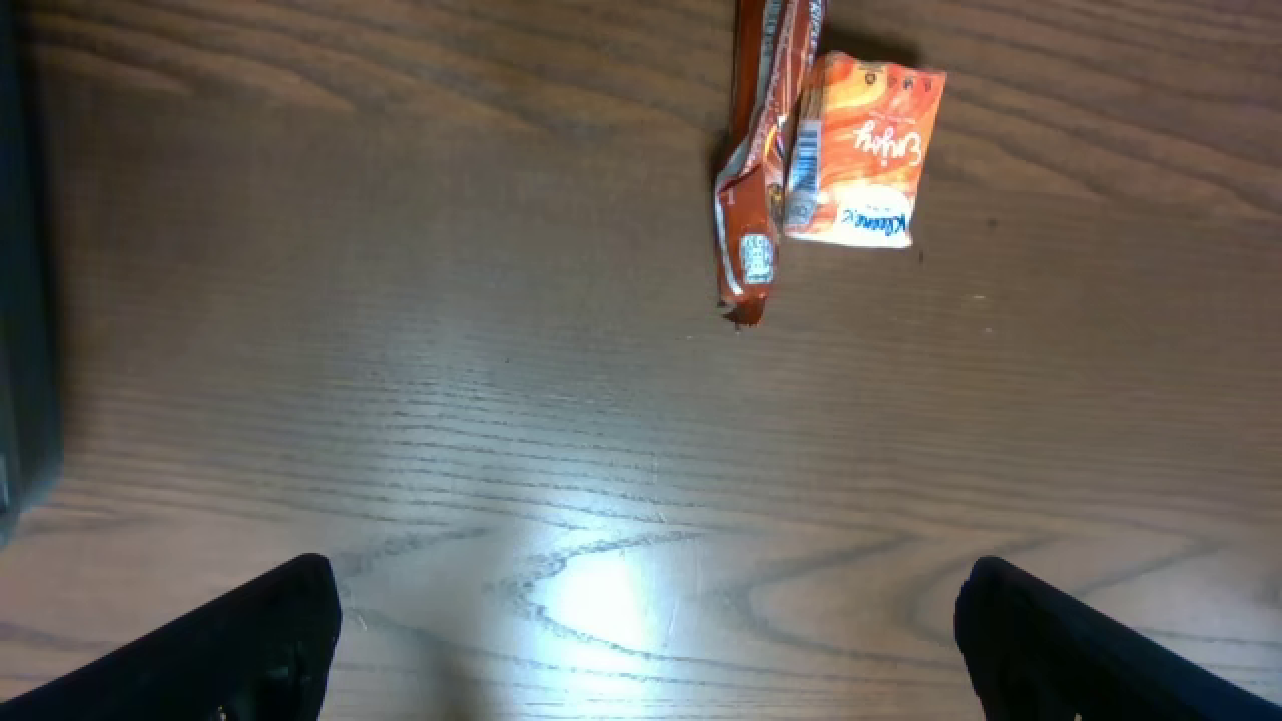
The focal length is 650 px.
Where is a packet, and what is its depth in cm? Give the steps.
Pixel: (870, 103)
Edges: (844, 244), (878, 63)
Size in pixels = sqrt((878 - 844)**2 + (244 - 63)**2) = 184 px
Physical size ~ 7.1 cm
Depth = focal length * physical size / size in pixels = 650 * 7.1 / 184 = 25.1 cm
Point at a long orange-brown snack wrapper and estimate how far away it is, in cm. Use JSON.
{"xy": [754, 243], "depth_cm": 25.3}
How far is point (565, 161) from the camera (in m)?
0.276
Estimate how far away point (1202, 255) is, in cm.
32.8
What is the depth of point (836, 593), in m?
0.344
